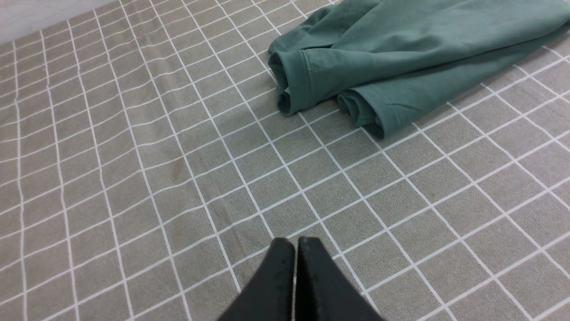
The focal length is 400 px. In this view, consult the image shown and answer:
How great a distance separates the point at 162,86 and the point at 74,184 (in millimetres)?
169

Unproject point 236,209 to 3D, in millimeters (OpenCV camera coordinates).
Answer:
(-51, 44, 406)

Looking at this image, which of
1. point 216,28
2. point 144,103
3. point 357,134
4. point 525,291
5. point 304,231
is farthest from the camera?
point 216,28

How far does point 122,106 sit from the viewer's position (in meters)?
0.533

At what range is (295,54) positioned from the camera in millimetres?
429

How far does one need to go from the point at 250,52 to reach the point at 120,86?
0.188 metres

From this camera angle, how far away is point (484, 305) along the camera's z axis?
316 mm

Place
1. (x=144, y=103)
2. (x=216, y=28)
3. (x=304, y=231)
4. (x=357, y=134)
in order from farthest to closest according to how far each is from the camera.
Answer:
(x=216, y=28) > (x=144, y=103) > (x=357, y=134) > (x=304, y=231)

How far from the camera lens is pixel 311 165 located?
42.4 cm

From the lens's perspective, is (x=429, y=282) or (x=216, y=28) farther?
(x=216, y=28)

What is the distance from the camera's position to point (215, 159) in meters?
0.451

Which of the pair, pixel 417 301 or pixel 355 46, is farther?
pixel 355 46

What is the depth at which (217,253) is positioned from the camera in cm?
38.0

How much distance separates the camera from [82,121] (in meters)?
0.531

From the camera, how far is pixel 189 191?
430 mm

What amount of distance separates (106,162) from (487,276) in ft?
1.356

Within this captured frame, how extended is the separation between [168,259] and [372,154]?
229 mm

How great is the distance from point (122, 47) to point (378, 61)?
40.8cm

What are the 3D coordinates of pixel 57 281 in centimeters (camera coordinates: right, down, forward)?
(-22.1, 11.2, 39.0)

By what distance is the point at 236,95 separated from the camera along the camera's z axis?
510mm

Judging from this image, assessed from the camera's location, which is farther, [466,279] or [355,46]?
[355,46]

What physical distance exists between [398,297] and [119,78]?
18.56 inches

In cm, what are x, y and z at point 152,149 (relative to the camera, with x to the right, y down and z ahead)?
(-16.0, -1.9, 47.7)
